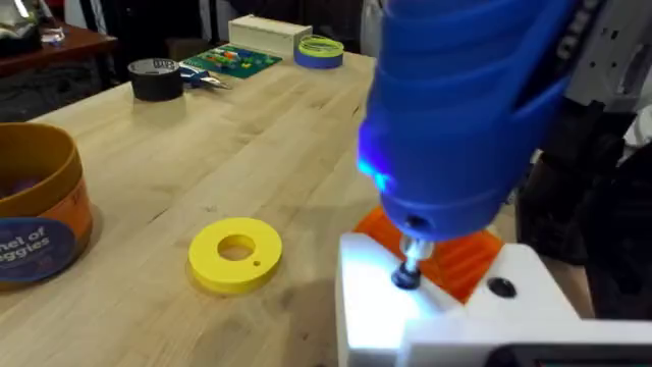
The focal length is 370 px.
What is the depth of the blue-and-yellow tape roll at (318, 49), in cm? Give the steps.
True size: about 11.1 cm
Edge pixels: (296, 49), (342, 54)
Size in the image = sqrt((342 - 296)^2 + (54 - 49)^2) = 46 px
Distance = focal length * true size / size in the image = 370 * 11.1 / 46 = 89.3 cm
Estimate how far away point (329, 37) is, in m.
1.533
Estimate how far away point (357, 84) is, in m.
0.801
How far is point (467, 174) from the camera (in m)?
0.112
